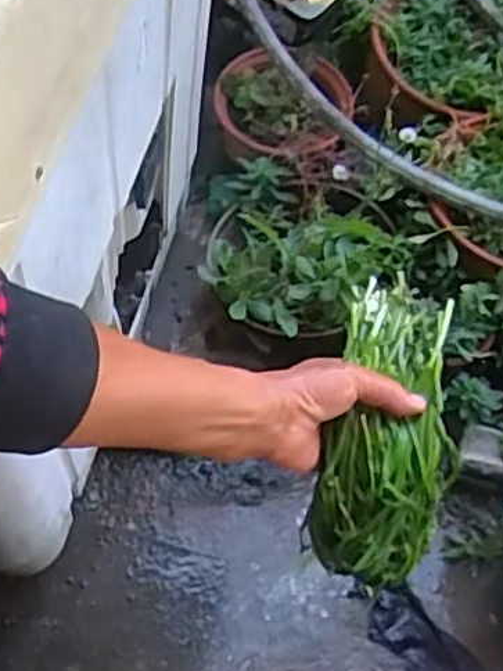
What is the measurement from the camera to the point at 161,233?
1213 mm

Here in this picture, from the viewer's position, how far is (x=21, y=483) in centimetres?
75.9

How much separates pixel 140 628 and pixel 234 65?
92.3 cm

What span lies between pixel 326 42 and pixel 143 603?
966mm

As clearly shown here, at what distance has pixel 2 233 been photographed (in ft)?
1.631

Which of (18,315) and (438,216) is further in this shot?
(438,216)

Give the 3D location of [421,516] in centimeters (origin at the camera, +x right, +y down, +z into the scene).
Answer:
(10.9, 11.7, 53.4)

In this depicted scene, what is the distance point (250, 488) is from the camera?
1.289 metres

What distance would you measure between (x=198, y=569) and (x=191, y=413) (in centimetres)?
83.1

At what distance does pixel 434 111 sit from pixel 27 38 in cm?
98.4

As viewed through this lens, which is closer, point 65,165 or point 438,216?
point 65,165

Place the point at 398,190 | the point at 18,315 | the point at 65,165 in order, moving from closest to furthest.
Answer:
the point at 18,315
the point at 65,165
the point at 398,190

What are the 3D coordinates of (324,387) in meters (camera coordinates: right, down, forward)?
(0.045, 0.032, 0.505)

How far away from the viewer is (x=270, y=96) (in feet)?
4.335

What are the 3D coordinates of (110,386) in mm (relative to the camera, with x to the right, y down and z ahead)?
(-71, 25, 395)

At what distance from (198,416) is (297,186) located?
3.083 feet

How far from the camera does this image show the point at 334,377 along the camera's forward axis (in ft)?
1.666

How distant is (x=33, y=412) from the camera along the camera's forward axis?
0.359m

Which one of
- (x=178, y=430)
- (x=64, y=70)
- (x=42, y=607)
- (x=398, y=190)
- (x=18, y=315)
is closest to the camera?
(x=18, y=315)

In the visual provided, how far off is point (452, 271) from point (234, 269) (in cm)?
32.8

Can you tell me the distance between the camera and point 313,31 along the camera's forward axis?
1.430m

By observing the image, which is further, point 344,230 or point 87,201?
point 344,230

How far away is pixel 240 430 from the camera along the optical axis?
47.0 cm
